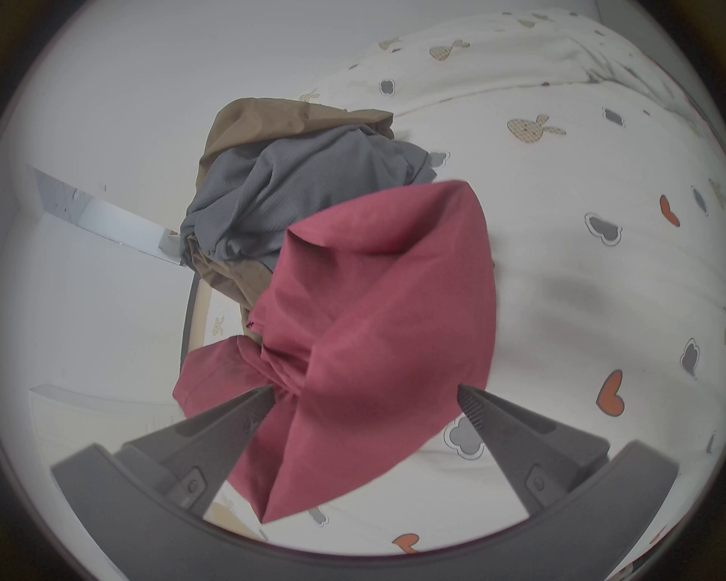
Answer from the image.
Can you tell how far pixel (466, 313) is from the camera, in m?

0.103 m or so.

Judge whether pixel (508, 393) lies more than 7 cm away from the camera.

Yes

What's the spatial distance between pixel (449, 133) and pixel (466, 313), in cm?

Around 31.1 cm, point to point.

